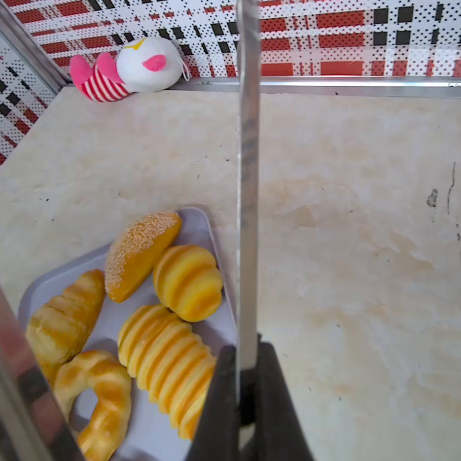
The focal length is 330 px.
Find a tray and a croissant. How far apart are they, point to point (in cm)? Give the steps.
Tray: pixel (150, 454), depth ≈ 30.5 cm
Croissant: pixel (61, 324), depth ≈ 36.0 cm
Gap in the image plane ≈ 14.4 cm
Depth gap = 36.0 - 30.5 = 5.5 cm
Total distance = sqrt(gap in the image plane^2 + depth gap^2) = sqrt(14.4^2 + 5.5^2) = 15.4 cm
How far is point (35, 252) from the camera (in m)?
0.488
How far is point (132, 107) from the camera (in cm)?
61.5
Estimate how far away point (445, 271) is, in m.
0.319
